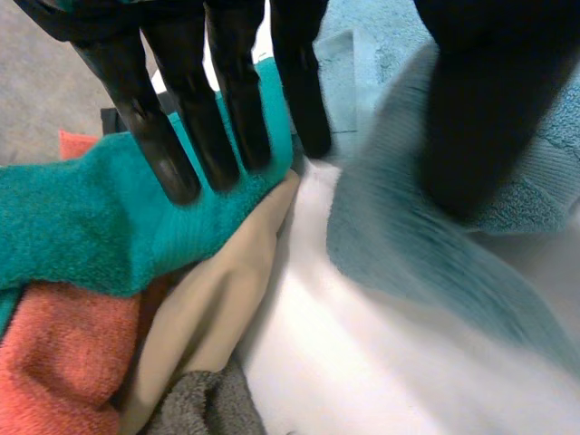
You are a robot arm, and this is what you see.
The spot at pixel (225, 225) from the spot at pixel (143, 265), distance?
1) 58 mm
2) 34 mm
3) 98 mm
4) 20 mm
1
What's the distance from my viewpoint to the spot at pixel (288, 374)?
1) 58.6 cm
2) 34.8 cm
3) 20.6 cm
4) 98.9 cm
3
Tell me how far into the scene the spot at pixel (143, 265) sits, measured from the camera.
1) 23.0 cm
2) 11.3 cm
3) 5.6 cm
1
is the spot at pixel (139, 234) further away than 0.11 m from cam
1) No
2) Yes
2
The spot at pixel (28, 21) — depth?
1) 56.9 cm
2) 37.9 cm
1
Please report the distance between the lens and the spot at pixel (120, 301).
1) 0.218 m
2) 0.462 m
1
